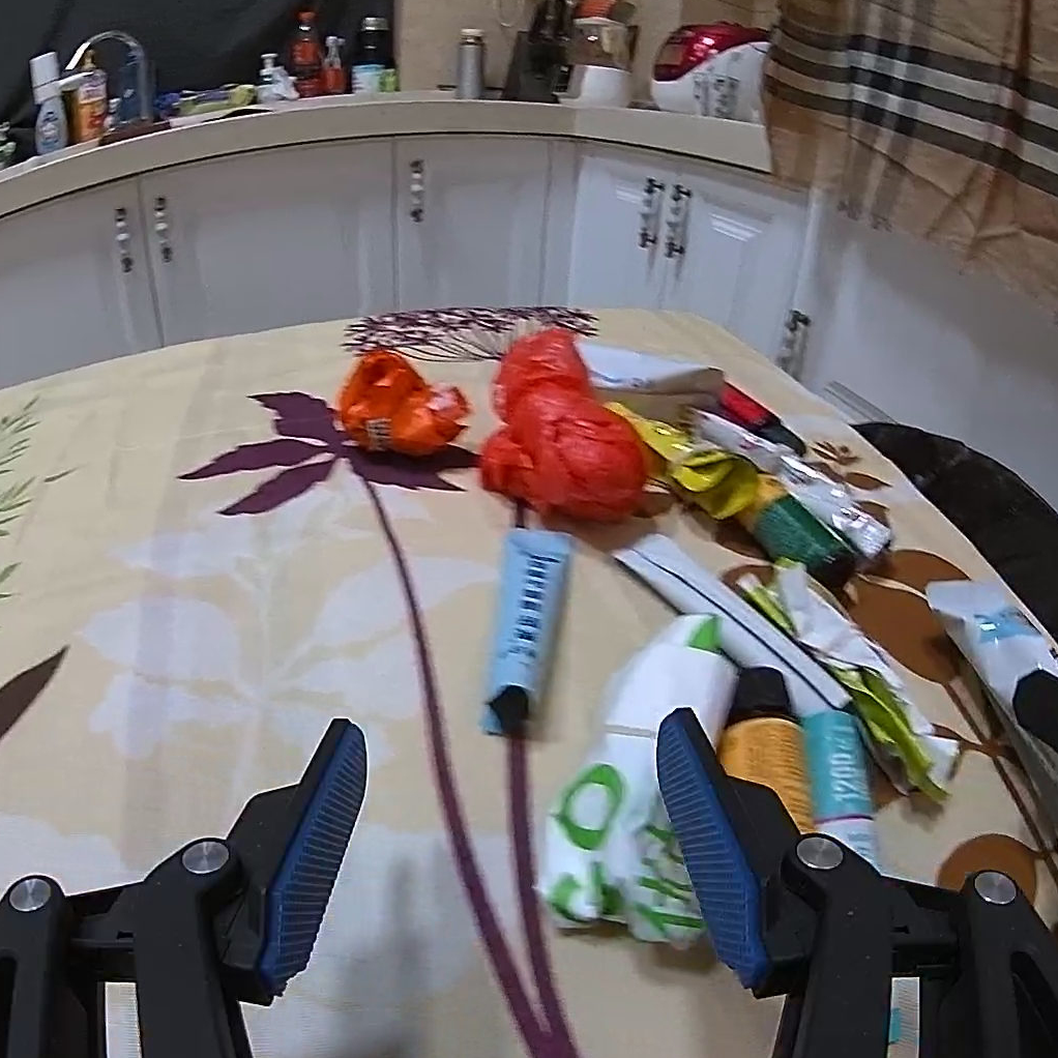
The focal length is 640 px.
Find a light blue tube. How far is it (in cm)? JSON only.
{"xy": [528, 614], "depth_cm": 18.1}
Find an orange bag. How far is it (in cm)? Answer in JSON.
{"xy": [399, 402], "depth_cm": 25.3}
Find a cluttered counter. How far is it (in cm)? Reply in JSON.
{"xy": [260, 131], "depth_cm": 78.0}
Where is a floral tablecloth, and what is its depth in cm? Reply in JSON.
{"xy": [36, 624], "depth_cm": 18.3}
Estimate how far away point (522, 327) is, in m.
0.40
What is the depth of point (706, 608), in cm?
19.3
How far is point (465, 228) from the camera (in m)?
1.05
